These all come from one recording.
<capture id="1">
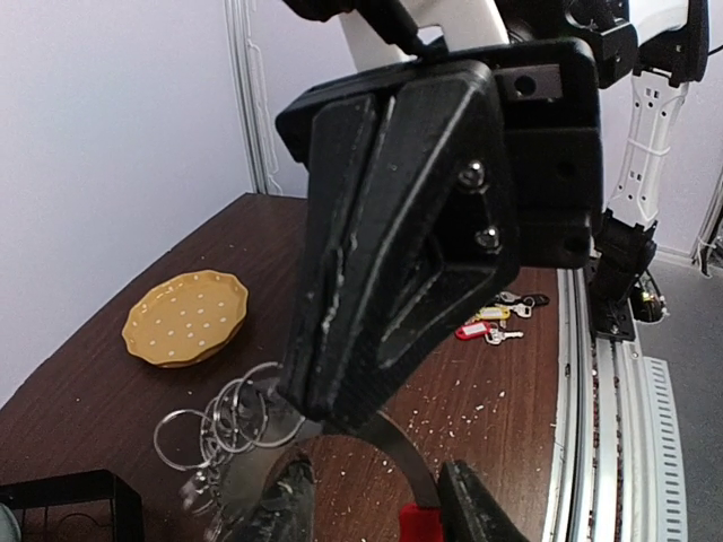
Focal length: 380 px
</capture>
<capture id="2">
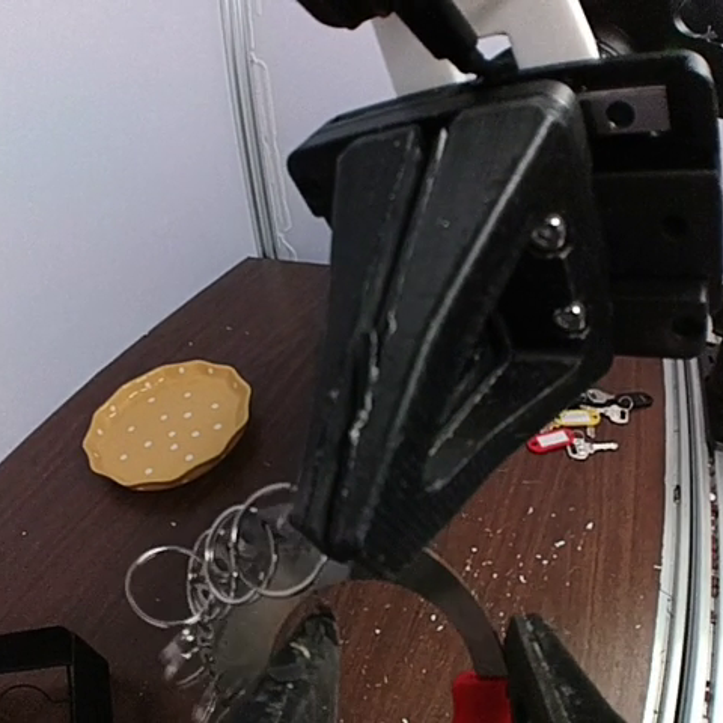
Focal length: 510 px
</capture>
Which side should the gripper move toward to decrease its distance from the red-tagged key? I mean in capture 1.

right

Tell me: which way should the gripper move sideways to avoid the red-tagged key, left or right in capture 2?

left

